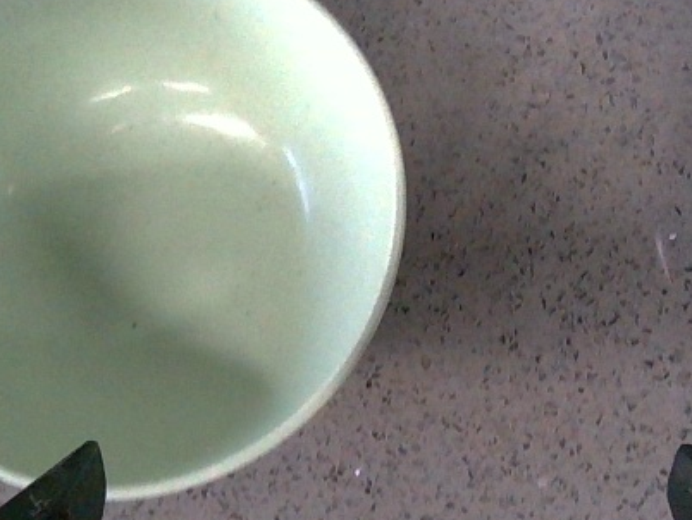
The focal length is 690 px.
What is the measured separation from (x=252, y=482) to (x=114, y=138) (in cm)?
11.3

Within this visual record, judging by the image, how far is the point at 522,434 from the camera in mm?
198

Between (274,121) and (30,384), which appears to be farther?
(274,121)

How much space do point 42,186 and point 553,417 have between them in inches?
6.56

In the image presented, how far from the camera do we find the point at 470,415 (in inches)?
7.84

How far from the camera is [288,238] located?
0.682 ft

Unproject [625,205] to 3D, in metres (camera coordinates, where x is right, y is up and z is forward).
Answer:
(0.083, 0.016, 0.209)

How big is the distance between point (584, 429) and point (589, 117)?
0.09 metres

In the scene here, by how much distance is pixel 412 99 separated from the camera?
21.7 centimetres

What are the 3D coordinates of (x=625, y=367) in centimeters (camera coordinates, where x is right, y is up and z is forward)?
(8.1, -3.1, 20.1)

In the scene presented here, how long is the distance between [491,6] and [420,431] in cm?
13.3

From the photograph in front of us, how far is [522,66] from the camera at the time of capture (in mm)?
218

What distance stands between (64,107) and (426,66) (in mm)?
110

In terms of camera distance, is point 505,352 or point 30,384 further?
point 505,352

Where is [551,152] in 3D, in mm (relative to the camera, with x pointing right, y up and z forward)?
(62, 32, 212)

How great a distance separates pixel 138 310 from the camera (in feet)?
0.68

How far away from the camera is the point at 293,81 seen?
18.4 centimetres

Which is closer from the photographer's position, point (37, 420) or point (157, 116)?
point (37, 420)

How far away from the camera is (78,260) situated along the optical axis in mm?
211

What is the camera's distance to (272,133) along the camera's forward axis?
208 millimetres

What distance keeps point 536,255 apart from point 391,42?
0.08 meters
